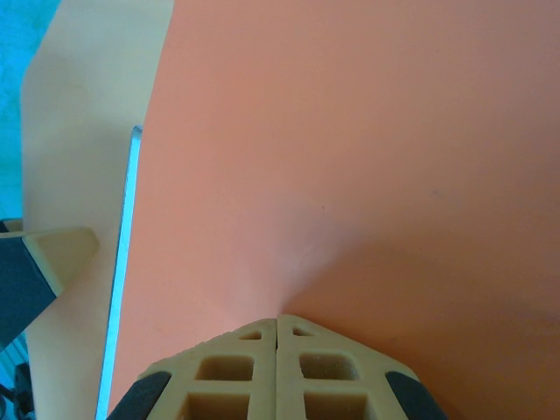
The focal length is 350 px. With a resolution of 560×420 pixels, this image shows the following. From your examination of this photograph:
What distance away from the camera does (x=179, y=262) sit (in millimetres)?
118

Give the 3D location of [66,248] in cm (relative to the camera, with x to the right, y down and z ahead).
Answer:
(-11.8, 2.3, 19.1)

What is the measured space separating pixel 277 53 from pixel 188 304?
0.084 metres

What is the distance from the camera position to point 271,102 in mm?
93

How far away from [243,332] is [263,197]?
36 millimetres

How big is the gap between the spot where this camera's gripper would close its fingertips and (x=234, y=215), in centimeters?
3.6

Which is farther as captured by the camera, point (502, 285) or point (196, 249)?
point (196, 249)

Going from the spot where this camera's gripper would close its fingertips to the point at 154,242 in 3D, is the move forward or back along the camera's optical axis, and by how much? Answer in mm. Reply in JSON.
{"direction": "forward", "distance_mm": 31}

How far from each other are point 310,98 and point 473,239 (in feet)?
0.162

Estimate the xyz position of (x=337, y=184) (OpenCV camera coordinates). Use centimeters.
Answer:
(1.5, -0.6, 8.5)

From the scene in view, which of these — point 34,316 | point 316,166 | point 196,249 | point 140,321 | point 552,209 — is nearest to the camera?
point 552,209

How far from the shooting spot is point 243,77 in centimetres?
9.7

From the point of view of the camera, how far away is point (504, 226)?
6.6 cm

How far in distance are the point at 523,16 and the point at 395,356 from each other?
0.073 m

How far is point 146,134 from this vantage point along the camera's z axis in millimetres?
122

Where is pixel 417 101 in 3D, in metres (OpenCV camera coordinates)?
(0.030, -0.023, 0.073)

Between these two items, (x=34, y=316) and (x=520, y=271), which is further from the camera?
(x=34, y=316)

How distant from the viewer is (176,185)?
116 mm

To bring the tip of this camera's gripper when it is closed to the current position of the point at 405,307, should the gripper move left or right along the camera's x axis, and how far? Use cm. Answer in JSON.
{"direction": "right", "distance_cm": 2.8}

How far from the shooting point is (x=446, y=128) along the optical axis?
0.230 ft

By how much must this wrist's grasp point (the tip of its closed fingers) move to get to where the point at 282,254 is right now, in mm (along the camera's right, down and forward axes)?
(0, -21, 1)

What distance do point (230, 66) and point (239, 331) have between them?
0.238ft

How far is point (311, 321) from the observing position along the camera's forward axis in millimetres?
87

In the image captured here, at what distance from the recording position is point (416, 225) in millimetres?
75

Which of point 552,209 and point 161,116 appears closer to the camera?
point 552,209

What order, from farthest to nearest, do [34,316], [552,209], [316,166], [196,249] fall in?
[34,316] > [196,249] > [316,166] > [552,209]
